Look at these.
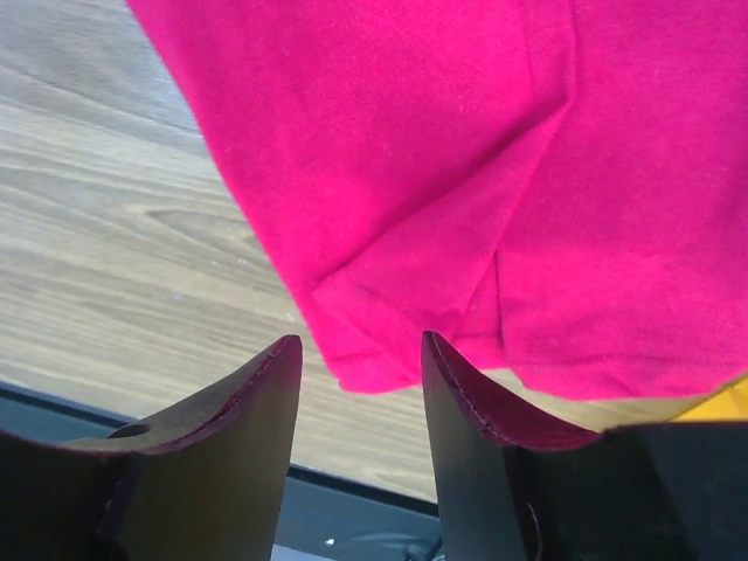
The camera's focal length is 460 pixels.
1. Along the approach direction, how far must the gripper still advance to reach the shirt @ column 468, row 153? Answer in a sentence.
The forward distance from the fingertips along the gripper's axis to the shirt @ column 468, row 153 is 5.8 cm.
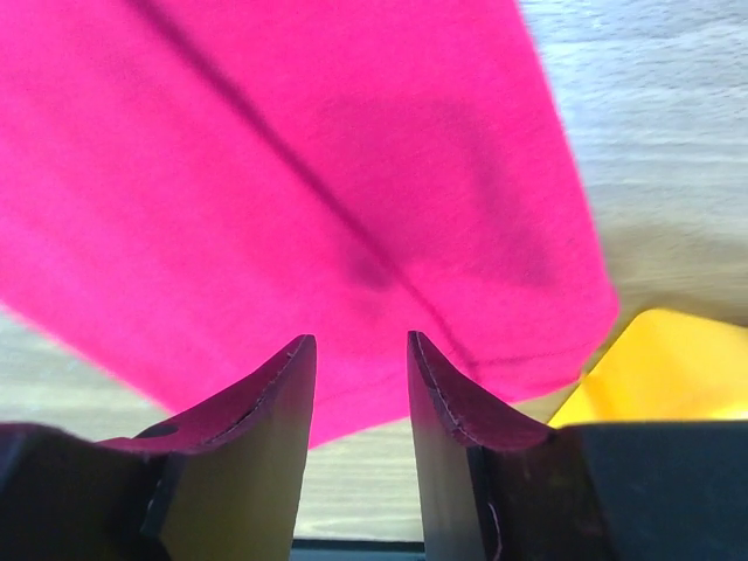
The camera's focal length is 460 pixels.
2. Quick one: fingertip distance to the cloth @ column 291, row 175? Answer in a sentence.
Measured at the fingertips, my distance to the cloth @ column 291, row 175 is 5.9 cm.
